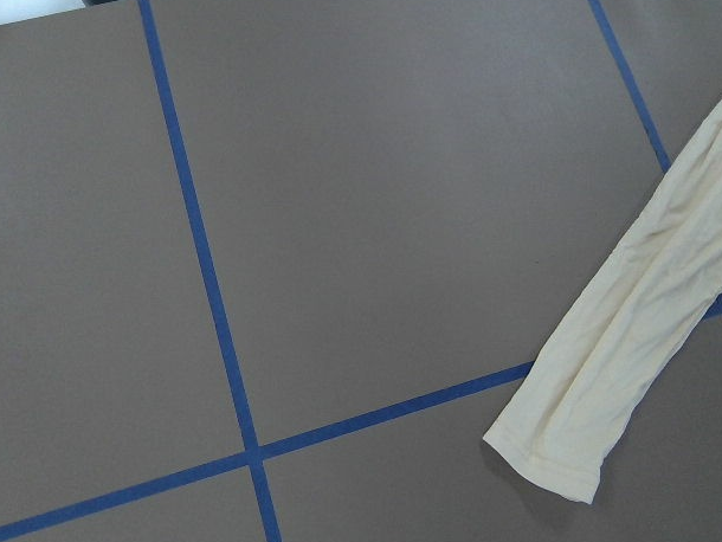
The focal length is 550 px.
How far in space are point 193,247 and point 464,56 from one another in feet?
0.95

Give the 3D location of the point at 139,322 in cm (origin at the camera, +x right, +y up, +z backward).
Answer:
(-16.8, -3.9, -42.1)

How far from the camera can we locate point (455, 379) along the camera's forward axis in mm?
427

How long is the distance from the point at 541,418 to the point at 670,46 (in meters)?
0.37

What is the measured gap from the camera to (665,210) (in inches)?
18.22

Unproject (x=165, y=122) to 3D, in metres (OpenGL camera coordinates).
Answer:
(-0.162, 0.123, -0.458)

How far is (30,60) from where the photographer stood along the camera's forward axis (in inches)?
18.17

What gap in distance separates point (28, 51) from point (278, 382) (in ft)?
1.14

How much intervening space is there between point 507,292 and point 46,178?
1.246ft

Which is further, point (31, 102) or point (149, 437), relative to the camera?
point (31, 102)

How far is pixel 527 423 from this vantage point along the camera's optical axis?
415 mm

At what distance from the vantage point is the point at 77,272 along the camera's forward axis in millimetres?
426

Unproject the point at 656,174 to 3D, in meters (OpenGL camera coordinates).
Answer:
(0.258, 0.084, -0.477)

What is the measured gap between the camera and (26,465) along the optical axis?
394 millimetres

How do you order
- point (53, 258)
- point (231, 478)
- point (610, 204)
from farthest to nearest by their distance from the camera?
point (610, 204) > point (53, 258) > point (231, 478)

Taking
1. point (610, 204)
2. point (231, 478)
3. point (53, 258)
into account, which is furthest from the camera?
point (610, 204)

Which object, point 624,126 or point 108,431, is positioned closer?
point 108,431

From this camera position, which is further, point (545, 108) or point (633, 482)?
point (545, 108)

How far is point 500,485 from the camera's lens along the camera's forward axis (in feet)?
1.35

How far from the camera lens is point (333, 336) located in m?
0.43

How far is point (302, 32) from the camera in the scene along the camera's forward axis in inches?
19.06

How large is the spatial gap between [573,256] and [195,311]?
308mm

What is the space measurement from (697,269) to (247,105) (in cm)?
39.8
